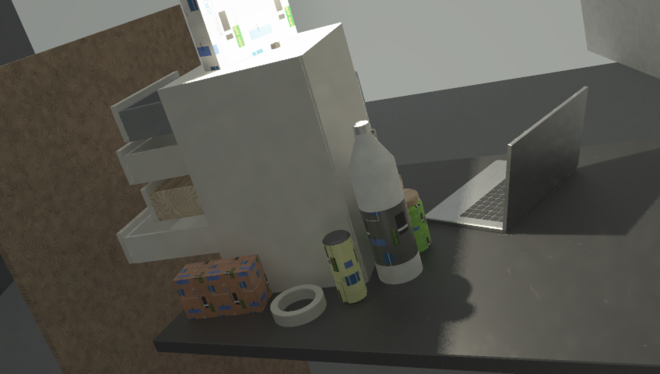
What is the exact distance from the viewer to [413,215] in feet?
4.16

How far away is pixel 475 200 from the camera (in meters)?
1.43

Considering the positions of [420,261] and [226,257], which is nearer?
[420,261]

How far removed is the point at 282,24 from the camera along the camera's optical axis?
1.29m

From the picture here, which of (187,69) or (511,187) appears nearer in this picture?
(511,187)

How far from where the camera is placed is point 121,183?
1.63 metres

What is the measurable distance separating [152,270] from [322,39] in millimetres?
836

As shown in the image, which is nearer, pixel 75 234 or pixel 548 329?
pixel 548 329

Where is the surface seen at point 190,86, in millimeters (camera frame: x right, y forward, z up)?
(-255, 1173, 184)

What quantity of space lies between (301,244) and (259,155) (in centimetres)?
19.6

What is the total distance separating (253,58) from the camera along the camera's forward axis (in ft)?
4.01

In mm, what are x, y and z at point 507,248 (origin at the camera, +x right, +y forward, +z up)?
(340, 1226, -117)

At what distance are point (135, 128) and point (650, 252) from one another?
96.6cm

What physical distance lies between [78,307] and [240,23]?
768mm

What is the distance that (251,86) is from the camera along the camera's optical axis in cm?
114.2

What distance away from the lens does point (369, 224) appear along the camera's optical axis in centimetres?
118.8

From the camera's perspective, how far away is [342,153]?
4.005 ft
